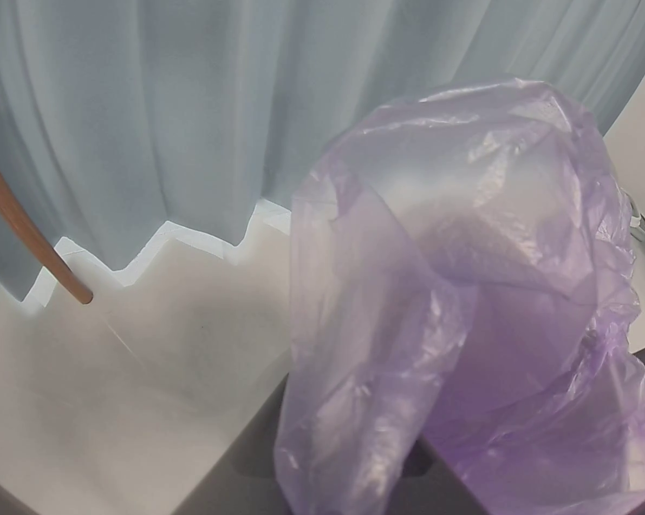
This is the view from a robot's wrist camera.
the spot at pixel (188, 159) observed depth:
14.8 in
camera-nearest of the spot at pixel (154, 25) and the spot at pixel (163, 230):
The spot at pixel (154, 25)
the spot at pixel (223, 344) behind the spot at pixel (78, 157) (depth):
7.0 in
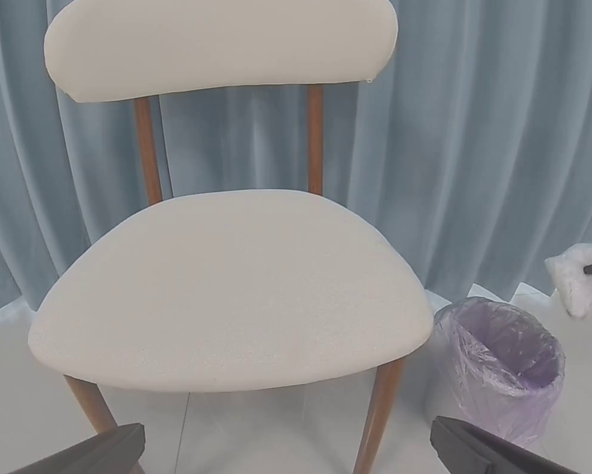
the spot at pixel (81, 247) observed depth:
28.4 in
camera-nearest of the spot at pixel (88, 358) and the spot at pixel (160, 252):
The spot at pixel (88, 358)
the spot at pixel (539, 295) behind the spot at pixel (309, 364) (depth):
27.6 in
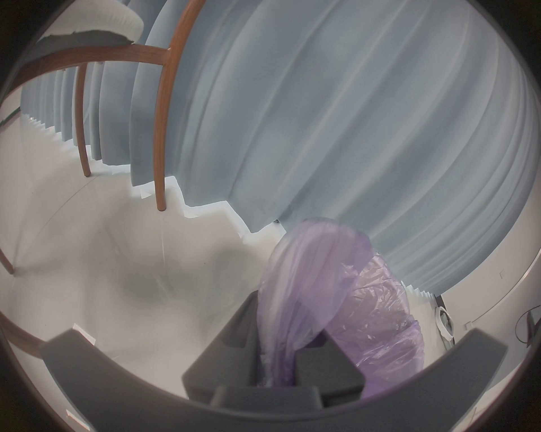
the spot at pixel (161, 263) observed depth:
11.4 in
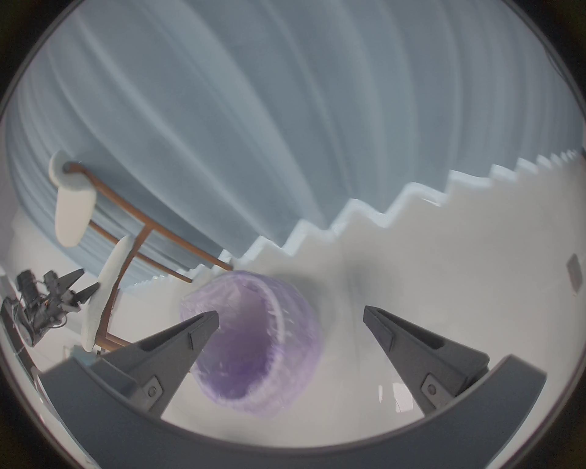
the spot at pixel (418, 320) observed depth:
10.7 in
